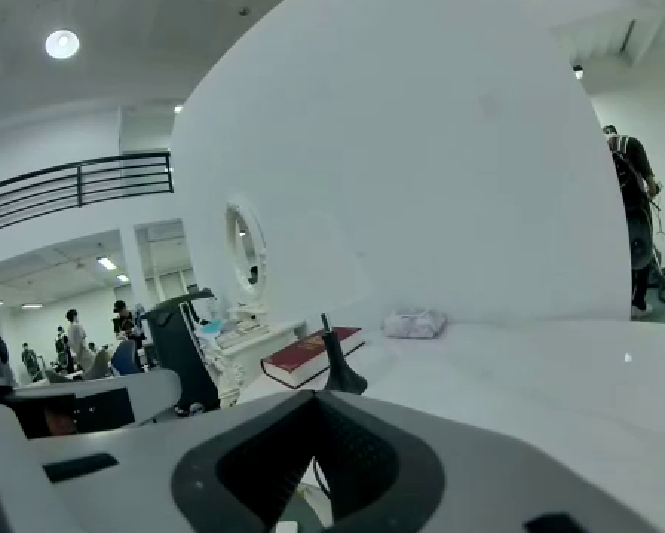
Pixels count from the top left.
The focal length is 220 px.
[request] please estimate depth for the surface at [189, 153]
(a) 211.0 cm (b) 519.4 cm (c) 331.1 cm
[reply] a
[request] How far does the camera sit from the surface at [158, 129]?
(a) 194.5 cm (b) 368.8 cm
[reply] b
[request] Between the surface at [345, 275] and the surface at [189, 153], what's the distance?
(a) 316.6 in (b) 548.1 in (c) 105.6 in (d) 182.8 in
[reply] c
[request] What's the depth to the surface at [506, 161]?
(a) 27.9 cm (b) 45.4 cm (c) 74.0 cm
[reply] b
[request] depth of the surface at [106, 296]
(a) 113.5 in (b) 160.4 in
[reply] b
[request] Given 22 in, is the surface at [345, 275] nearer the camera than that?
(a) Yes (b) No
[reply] a
